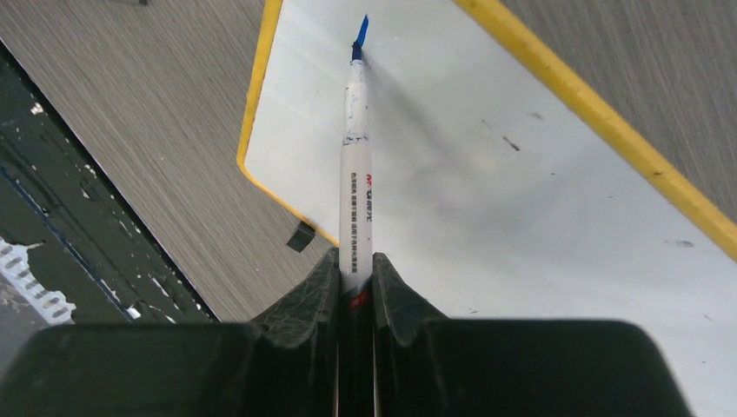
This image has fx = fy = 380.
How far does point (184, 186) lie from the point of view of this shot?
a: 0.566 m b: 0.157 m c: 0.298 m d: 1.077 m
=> c
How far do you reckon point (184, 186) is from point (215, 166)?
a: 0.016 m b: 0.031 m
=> b
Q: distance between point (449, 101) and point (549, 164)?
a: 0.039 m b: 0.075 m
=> a
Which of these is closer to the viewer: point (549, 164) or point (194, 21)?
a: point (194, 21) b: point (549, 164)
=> b
